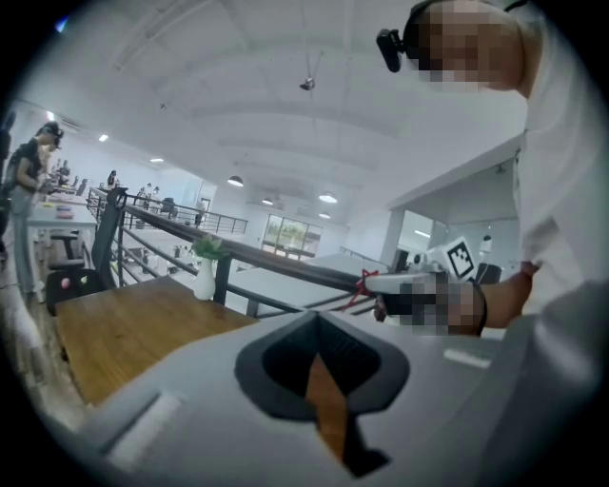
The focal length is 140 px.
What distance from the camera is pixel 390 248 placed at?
297.5cm

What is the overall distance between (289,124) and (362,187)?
11.919ft

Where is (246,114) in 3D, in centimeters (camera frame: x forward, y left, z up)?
(263.4, 148.0, 307.2)

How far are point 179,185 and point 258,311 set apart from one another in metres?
5.906

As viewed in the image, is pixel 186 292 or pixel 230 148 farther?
pixel 230 148

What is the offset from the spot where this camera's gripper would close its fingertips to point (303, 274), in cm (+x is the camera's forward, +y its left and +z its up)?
(51.6, 3.1, -9.2)

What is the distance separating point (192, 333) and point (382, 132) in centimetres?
386.1

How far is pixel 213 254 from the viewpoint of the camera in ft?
1.790

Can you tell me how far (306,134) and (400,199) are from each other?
2.728 metres

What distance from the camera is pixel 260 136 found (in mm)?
3501

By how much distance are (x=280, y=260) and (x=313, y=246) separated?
6.673 m

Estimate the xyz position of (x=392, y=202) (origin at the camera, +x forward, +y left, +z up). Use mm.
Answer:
(2455, -1596, 754)

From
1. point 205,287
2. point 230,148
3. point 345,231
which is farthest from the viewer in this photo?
point 345,231

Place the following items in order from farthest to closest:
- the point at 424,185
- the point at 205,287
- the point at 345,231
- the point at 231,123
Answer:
the point at 345,231
the point at 231,123
the point at 424,185
the point at 205,287

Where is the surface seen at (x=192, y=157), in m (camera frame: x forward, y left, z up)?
(3.398, 3.623, 2.649)

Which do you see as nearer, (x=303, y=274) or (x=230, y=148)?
(x=303, y=274)

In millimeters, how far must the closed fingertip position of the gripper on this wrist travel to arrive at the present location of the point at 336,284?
544

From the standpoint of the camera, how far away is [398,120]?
195.6cm

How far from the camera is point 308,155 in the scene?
4.026 m

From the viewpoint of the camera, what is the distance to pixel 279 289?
2.119 m

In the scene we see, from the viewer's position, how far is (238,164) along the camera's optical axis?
17.200ft

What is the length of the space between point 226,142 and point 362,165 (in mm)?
4443

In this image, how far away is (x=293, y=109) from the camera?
7.852ft

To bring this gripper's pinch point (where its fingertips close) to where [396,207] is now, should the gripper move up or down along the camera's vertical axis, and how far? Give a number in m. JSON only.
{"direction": "up", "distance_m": 0.812}

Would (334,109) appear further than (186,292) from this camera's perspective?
Yes

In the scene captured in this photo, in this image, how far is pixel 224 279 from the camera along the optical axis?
2.207ft

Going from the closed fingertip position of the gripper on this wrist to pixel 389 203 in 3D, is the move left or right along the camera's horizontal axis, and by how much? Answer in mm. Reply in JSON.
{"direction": "right", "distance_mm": 1596}
